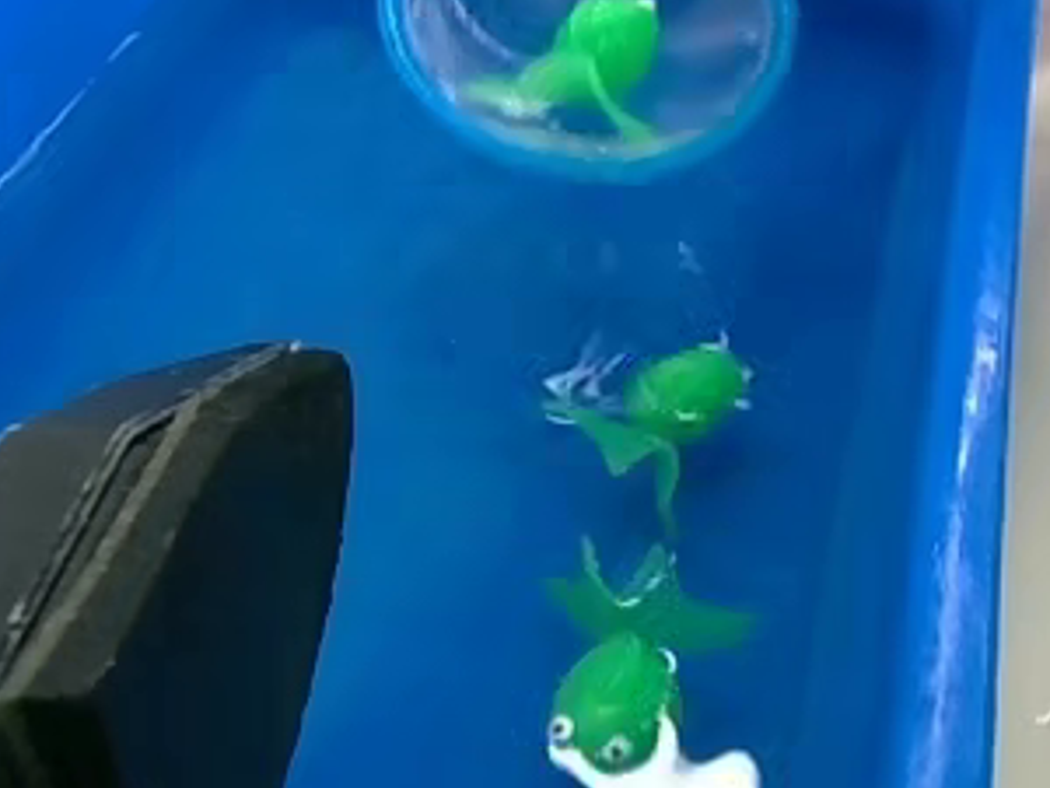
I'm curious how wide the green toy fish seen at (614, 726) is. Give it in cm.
1.9 cm, roughly.
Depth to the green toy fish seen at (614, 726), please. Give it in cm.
The camera is 19.5 cm from the green toy fish seen at (614, 726).
